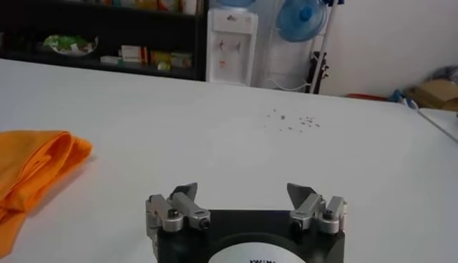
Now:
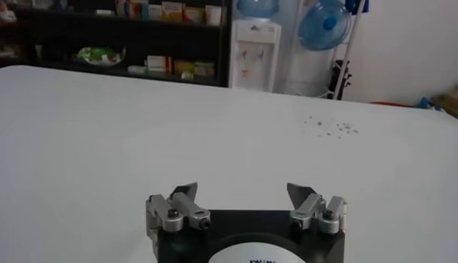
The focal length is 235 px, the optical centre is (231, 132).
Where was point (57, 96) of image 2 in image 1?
[2, 89]
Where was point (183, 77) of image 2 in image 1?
[159, 68]
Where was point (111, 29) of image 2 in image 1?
[80, 16]
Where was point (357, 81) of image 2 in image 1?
[334, 73]
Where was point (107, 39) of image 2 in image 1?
[77, 27]
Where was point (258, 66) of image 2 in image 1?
[236, 57]
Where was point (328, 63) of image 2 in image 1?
[306, 54]
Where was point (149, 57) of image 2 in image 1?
[123, 47]
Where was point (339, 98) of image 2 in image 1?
[316, 90]
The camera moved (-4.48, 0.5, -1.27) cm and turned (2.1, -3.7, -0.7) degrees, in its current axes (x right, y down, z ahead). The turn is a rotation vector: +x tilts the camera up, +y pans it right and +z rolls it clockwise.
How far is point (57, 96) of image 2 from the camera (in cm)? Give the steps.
Match in image 1: (2, 89)
Lens distortion: small
Without the rotation = (2, 89) rotated by (-2.1, 3.7, 0.7) degrees = (32, 98)
Disparity in x = 32 - 57 = -25 px
Pixels from centre = 32 - 231 = -199 px
Depth = (focal length × move right - pixels from centre × move ahead) / disparity = (235 × (-4.48) - (-199) × (-1.27)) / (-25) = (-1052.8 - 252.73) / (-25) = -1305.53 / (-25) = 52.2 cm
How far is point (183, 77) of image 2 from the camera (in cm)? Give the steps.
Match in image 1: (159, 68)
Lens distortion: small
Without the rotation = (159, 68) rotated by (-2.1, 3.7, 0.7) degrees = (177, 77)
Disparity in x = 177 - 183 = -6 px, too small to triangulate
Depth ≈ 170.6 cm
